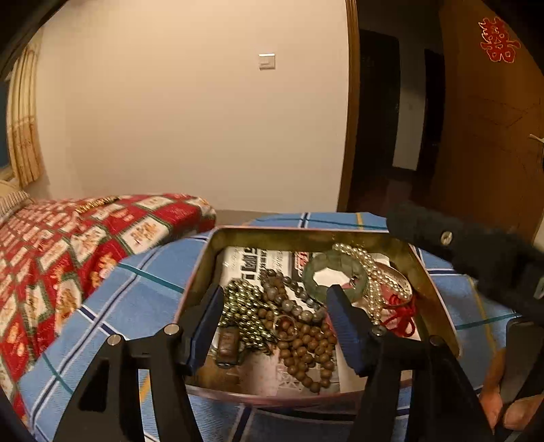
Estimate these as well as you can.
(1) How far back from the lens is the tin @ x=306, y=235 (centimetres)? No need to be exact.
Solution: 21 centimetres
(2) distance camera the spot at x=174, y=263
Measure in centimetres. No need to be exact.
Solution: 21 centimetres
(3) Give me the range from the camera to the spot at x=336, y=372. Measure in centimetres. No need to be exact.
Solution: 13 centimetres
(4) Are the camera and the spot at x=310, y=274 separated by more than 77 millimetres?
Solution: Yes
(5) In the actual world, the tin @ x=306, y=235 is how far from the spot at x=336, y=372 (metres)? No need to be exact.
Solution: 0.13 metres
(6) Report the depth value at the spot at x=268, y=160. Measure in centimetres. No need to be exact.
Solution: 119 centimetres
